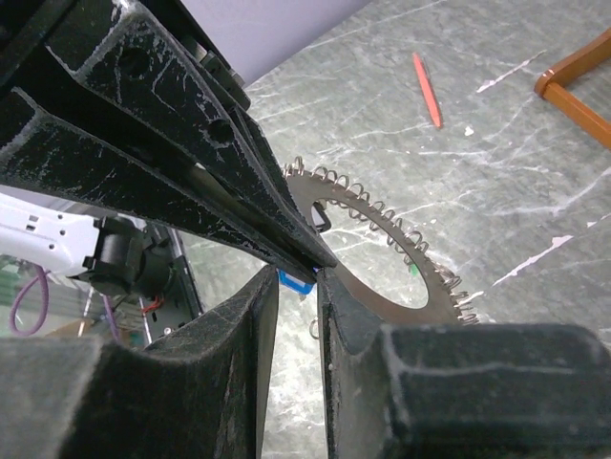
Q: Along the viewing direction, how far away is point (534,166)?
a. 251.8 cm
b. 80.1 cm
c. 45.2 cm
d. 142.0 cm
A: c
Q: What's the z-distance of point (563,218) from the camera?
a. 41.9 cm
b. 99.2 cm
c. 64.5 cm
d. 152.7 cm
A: a
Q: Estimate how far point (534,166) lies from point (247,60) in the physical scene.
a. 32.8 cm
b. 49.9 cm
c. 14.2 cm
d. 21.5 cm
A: b
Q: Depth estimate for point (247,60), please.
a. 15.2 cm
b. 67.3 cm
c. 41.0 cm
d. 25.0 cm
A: b
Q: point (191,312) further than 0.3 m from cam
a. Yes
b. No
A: a
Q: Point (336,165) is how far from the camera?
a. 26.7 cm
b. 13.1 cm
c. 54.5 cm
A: c
